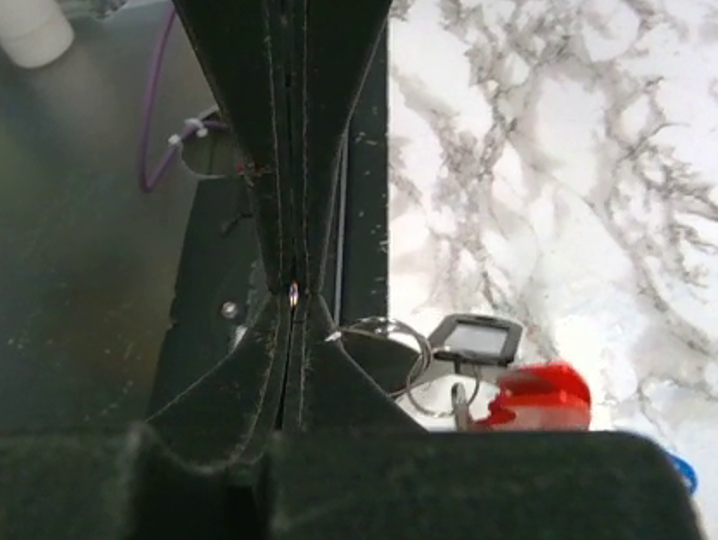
- Tell which is farther away: the surface at <395, 509> or the surface at <679, 400>. Reply in plain English.
- Between the surface at <395, 509> and the surface at <679, 400>, the greater distance from the camera belongs to the surface at <679, 400>.
- Where along the depth axis is the surface at <608, 326>, counting from the camera? Reply in plain English.
- The surface at <608, 326> has a depth from the camera of 432 millimeters.
- distance from camera to the surface at <97, 96>? Reply in plain English.
- The distance between the lens and the surface at <97, 96> is 682 millimeters.
- Could you estimate how far the surface at <121, 184> is from the camera? Reply in plain English.
- The surface at <121, 184> is at a depth of 595 millimeters.
- What distance separates the surface at <428, 158> from the camera? Reply in plain English.
- From the lens, the surface at <428, 158> is about 543 millimeters away.
